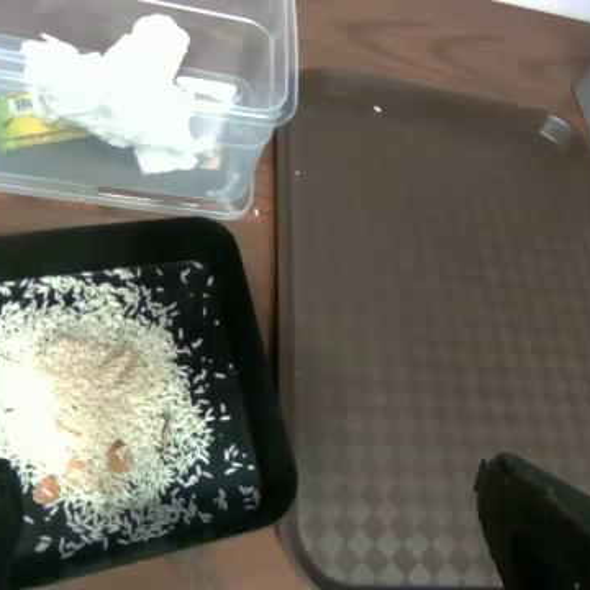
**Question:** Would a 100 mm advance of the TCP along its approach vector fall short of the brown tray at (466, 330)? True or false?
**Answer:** True

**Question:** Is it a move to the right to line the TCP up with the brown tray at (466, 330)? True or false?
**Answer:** True

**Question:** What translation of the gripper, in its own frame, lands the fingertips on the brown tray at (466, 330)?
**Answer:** Right 159 mm; down 119 mm; forward 265 mm

